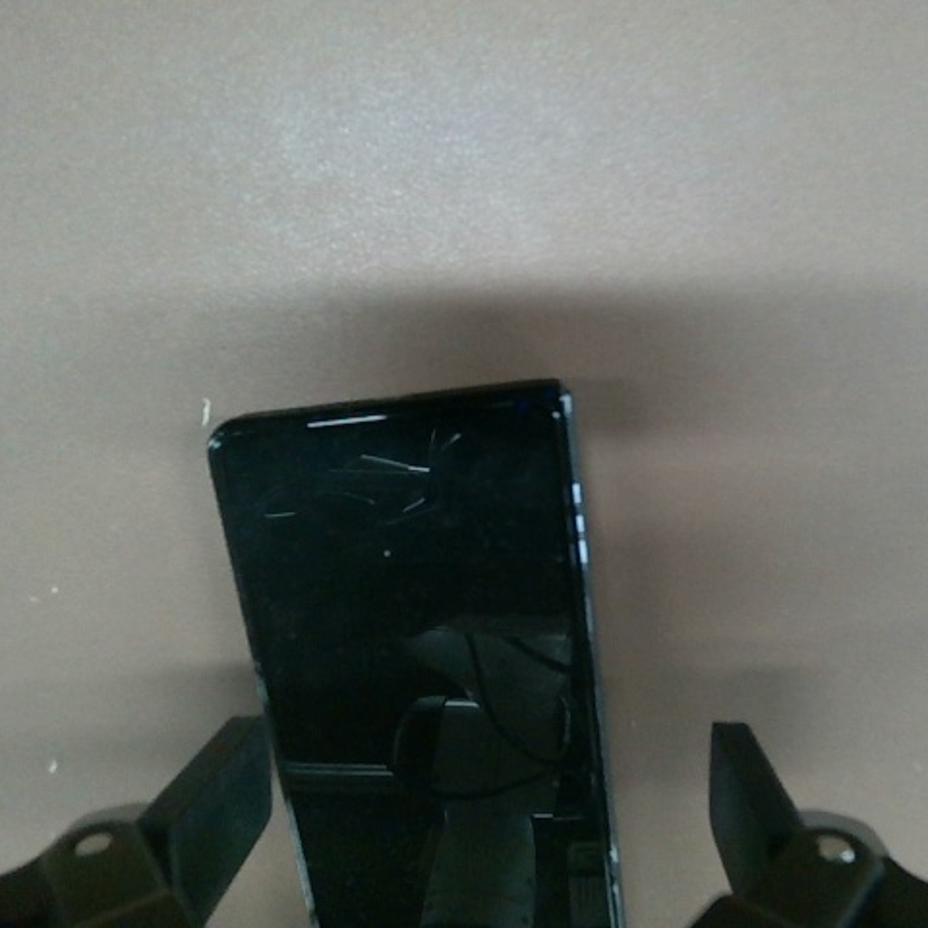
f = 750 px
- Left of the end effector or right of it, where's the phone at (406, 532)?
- In this image, the phone at (406, 532) sits on the gripper's left.
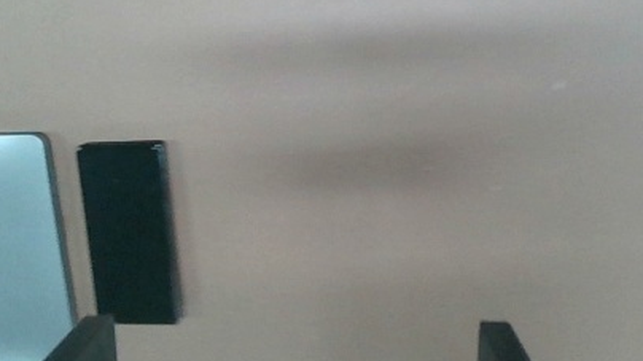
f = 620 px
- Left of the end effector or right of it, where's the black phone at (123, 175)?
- In this image, the black phone at (123, 175) sits on the gripper's left.
